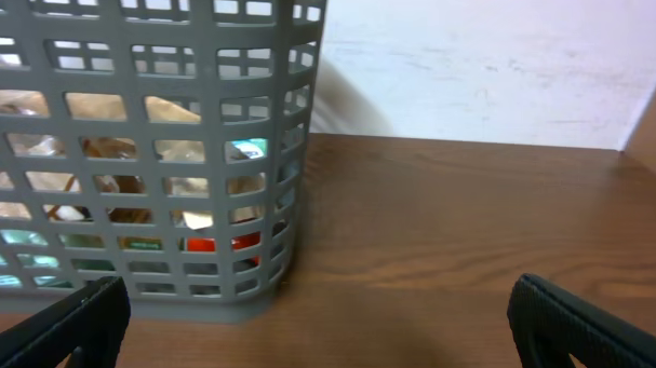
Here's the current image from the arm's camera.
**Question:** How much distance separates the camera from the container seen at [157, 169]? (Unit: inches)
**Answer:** I'd say 7.2 inches.

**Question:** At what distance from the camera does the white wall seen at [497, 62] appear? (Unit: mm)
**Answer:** Roughly 567 millimetres.

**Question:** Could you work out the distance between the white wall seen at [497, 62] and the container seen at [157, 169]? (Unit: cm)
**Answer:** The distance is about 56.3 centimetres.

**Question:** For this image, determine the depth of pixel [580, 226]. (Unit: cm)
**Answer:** About 43.2 centimetres from the camera.

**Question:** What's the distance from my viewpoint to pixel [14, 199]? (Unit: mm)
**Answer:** Approximately 194 millimetres.

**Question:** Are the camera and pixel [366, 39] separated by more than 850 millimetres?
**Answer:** no

